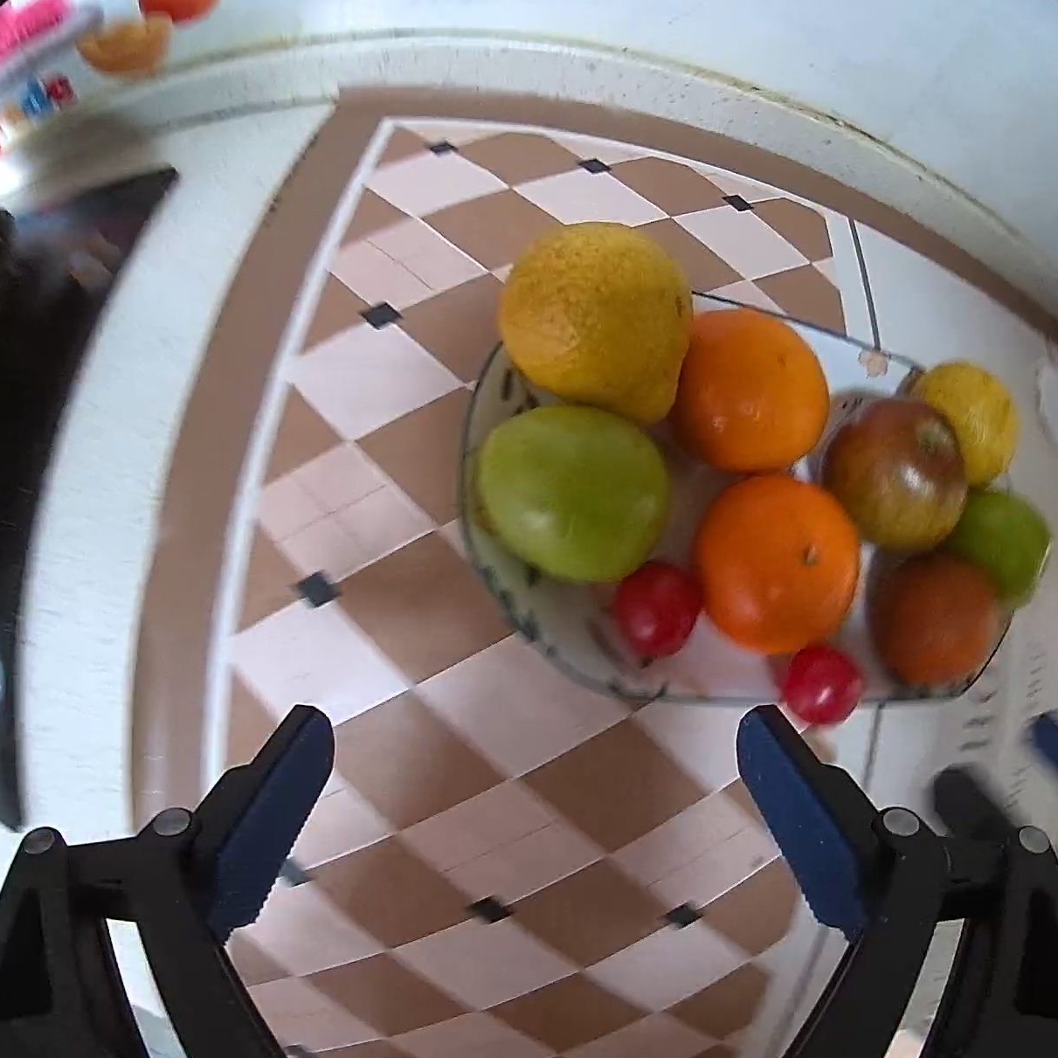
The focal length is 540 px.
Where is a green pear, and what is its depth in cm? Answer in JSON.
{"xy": [573, 494], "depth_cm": 15.0}
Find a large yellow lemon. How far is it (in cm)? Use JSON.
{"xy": [595, 319], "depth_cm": 13.7}
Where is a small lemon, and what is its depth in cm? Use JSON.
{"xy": [971, 419], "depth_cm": 16.4}
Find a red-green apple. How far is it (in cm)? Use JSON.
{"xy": [896, 476], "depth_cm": 16.0}
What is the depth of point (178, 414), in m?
0.199
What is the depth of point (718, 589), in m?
0.163
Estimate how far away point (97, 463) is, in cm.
19.3
